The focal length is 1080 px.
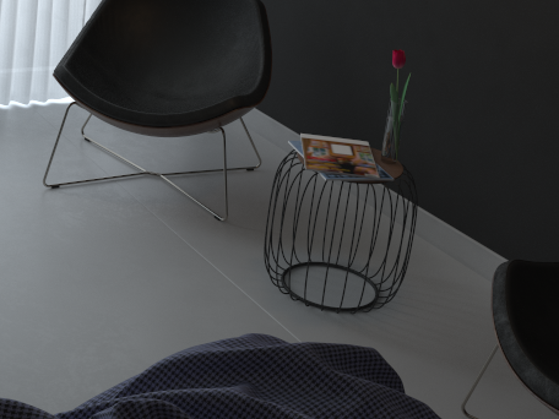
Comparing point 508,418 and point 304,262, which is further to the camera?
point 304,262

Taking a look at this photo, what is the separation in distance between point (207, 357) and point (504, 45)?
80.7 inches

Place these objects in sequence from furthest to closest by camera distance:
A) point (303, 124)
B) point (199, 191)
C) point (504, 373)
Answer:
1. point (303, 124)
2. point (199, 191)
3. point (504, 373)

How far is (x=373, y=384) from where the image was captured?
6.21 feet

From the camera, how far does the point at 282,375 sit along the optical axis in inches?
74.1

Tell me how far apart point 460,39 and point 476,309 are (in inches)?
35.3

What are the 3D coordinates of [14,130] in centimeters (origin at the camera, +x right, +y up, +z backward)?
(-110, 32, -441)

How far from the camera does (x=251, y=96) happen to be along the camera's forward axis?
3832 mm

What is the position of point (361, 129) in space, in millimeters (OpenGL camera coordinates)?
(312, 310, -4219)

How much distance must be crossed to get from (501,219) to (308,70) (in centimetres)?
113

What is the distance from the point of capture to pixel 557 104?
344 centimetres

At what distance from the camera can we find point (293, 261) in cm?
368

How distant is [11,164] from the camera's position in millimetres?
4078

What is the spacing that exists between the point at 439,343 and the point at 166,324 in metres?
0.81

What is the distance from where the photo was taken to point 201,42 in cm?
425

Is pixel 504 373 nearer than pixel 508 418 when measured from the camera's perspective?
No

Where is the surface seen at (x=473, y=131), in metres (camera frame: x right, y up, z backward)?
(0.65, 0.27, -3.74)

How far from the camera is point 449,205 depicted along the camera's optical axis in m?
3.89

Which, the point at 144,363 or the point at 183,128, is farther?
the point at 183,128

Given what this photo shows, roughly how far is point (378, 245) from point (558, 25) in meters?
1.00

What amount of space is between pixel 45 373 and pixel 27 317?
28 cm

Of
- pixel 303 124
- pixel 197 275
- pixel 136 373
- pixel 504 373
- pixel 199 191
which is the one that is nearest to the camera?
pixel 136 373

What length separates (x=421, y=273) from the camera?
12.3 ft
